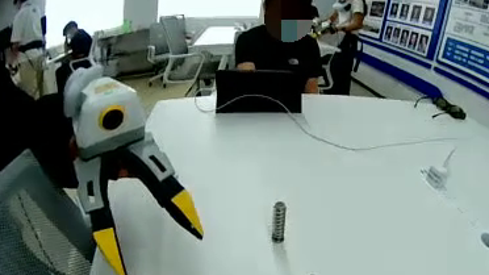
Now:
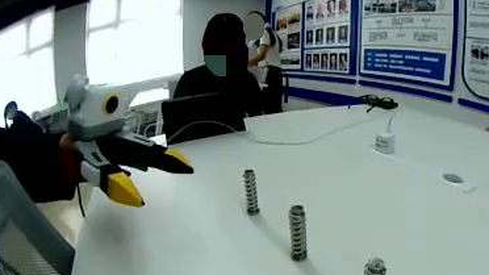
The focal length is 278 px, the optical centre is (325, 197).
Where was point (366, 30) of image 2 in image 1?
[452, 19]
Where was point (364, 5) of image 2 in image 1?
out of view
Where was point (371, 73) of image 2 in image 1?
[448, 63]
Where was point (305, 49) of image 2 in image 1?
[387, 20]
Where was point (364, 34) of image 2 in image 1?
[450, 23]
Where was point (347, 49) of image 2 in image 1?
[430, 32]
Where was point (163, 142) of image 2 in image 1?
[213, 108]
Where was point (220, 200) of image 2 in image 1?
[249, 211]
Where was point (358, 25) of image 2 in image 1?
[445, 11]
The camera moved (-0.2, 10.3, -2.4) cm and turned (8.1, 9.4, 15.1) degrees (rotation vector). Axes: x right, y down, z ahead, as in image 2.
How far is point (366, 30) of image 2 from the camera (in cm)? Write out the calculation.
Match in image 1: (452, 19)
Lens distortion: too large to triangulate
Depth ≈ 251.6 cm
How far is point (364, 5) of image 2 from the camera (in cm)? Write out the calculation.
Match in image 1: out of view, so can't triangulate
Depth ≈ 239.4 cm
